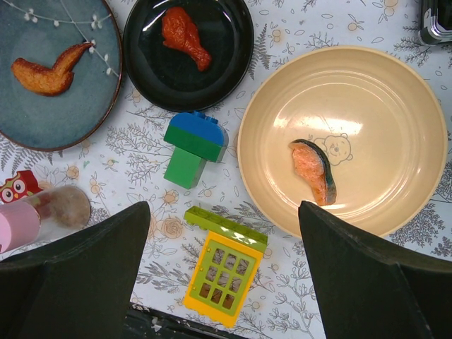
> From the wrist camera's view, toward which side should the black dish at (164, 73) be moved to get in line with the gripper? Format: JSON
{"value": "right"}
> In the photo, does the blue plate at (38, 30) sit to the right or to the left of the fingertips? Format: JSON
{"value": "left"}
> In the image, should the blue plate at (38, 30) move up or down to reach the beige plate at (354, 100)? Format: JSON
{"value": "down"}
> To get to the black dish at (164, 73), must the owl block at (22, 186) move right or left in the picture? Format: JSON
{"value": "right"}
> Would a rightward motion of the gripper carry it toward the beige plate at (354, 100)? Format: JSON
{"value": true}
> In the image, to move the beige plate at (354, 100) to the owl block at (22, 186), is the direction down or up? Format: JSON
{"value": "down"}
